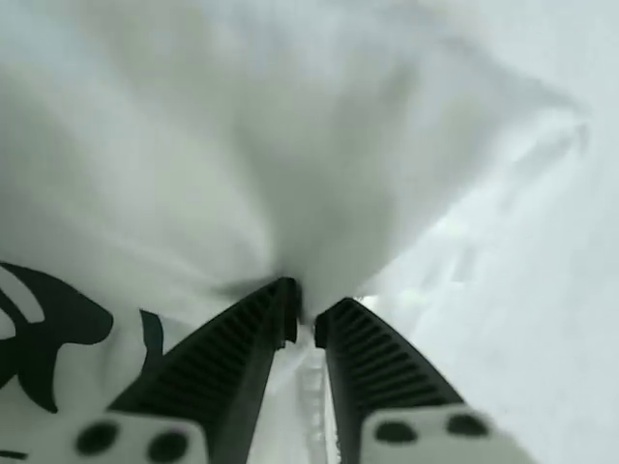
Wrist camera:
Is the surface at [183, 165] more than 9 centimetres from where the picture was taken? Yep.
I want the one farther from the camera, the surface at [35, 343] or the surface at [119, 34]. The surface at [35, 343].
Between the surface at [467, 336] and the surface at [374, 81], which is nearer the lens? The surface at [374, 81].
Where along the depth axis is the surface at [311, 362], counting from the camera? About 14.1 centimetres.
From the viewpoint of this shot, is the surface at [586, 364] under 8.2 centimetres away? Nope.
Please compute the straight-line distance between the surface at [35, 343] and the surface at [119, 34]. About 9.4 centimetres.
